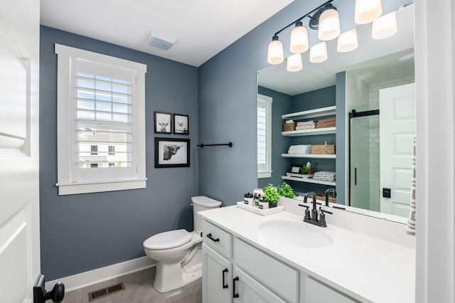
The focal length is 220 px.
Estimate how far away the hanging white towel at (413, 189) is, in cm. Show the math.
Endpoints: (414, 137), (412, 235)
True span ≈ 28.6 cm
Apparent span = √((414 − 412)² + (235 − 137)²) = 98 px
Depth = focal length × true span ÷ apparent span = 220 × 28.6 ÷ 98 = 64.2 cm
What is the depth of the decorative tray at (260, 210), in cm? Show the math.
Endpoints: (236, 204), (283, 210)
True span ≈ 38.0 cm
Apparent span = √((283 − 236)² + (210 − 204)²) = 47 px
Depth = focal length × true span ÷ apparent span = 220 × 38.0 ÷ 47 = 177.9 cm
